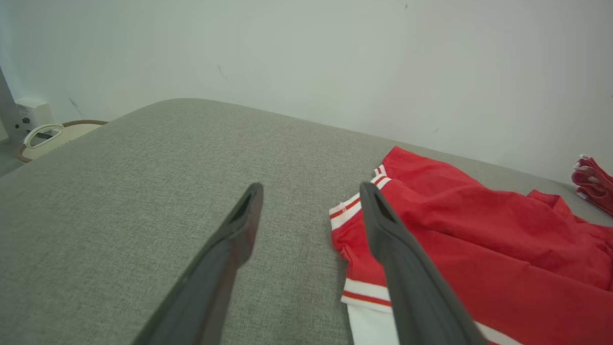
Depth estimate for the surface at [170, 192], please. [m] About 0.223 meters.
Depth estimate for the surface at [460, 160], please. [m] About 0.432 meters.
Depth estimate for the surface at [323, 155], please. [m] About 0.320 meters.
Depth estimate for the surface at [335, 136], please. [m] About 0.391 meters.
Depth estimate for the surface at [374, 229], please. [m] About 0.081 meters.
Depth estimate for the surface at [547, 30], please. [m] About 0.467 meters.
